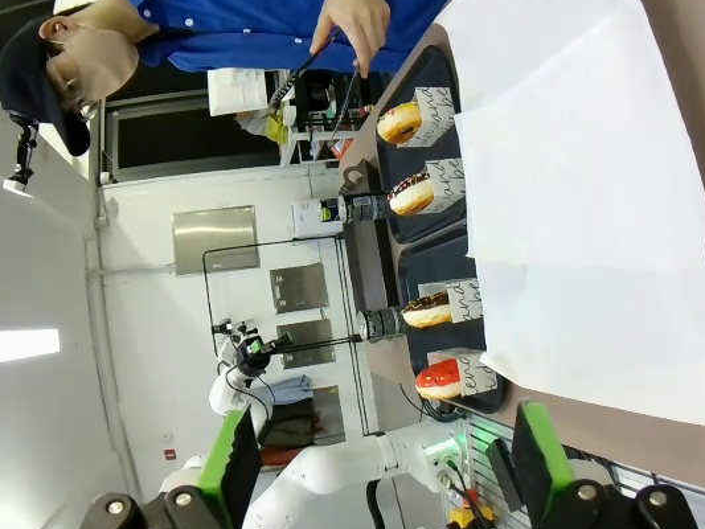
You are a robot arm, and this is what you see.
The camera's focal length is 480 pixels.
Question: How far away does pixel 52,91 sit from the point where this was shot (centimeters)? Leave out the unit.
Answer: 61.0

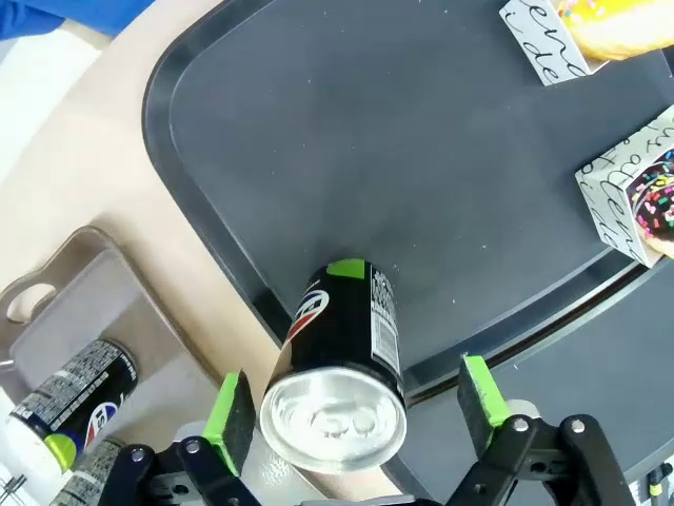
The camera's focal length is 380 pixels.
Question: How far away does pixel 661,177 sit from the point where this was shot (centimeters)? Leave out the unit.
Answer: 14.3

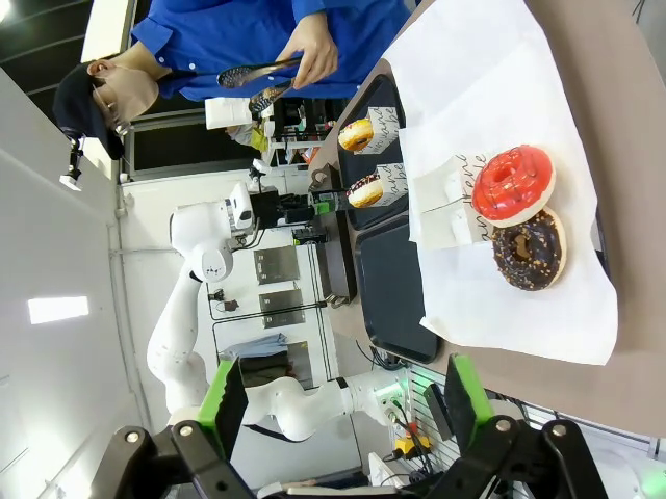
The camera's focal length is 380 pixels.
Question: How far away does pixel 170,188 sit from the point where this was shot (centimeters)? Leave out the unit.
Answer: 308.3

